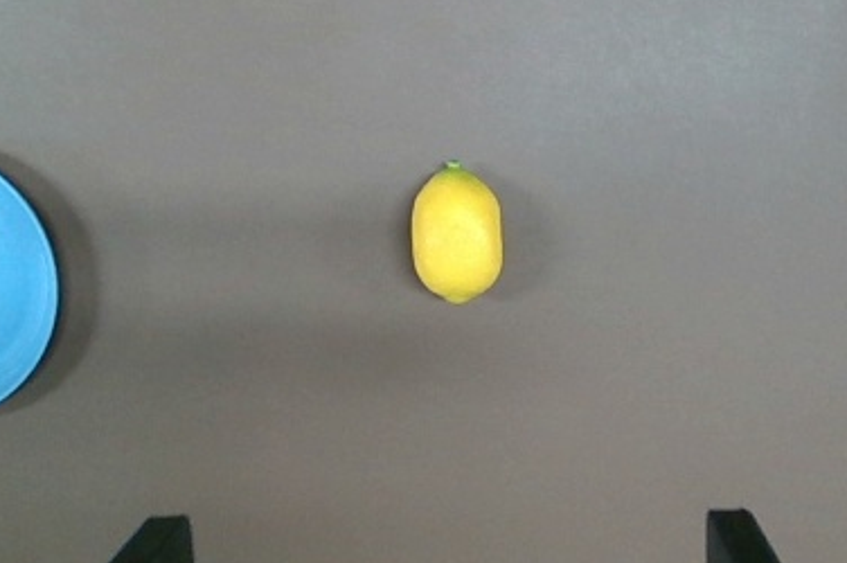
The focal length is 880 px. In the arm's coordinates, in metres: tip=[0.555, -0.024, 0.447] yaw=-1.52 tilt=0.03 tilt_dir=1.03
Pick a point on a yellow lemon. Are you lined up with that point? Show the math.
Yellow lemon: pixel (456, 235)
Going straight down, the gripper lands at: (501, 237)
Offset right in the picture ≈ -0.028 m
Offset up in the picture ≈ 0.003 m
Picture right, in the arm's axes = (cos(yaw), sin(yaw)) = (cos(-1.52), sin(-1.52)) = (0.051, -0.999)
Picture up, in the arm's axes = (-sin(yaw), cos(yaw)) = (0.999, 0.051)
Move = offset right · picture right + offset up · picture up = -0.028 · (0.051, -0.999) + 0.003 · (0.999, 0.051) = (0.002, 0.028) m
Goal = tip + move = (0.555, -0.024) + (0.002, 0.028) = (0.557, 0.004) m
Length of the move = √(0.002² + 0.028²) = 0.028 m
Lined up (within 0.02 m)? 0.028 ≥ 0.02, so no
